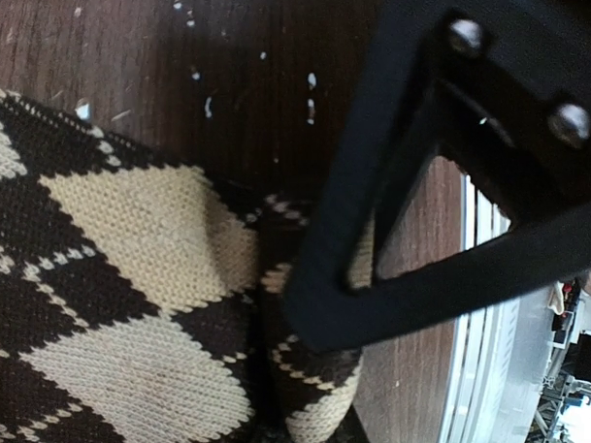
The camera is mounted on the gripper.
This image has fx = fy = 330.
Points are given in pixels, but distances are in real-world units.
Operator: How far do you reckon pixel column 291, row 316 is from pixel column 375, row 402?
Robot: 93 millimetres
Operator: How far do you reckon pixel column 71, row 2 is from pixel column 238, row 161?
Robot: 60 millimetres
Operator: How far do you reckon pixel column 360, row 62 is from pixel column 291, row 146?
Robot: 47 millimetres
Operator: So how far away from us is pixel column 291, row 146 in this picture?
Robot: 92 millimetres
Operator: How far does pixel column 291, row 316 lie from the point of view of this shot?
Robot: 64 millimetres
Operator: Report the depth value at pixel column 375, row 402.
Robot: 125 millimetres
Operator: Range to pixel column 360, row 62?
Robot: 108 millimetres
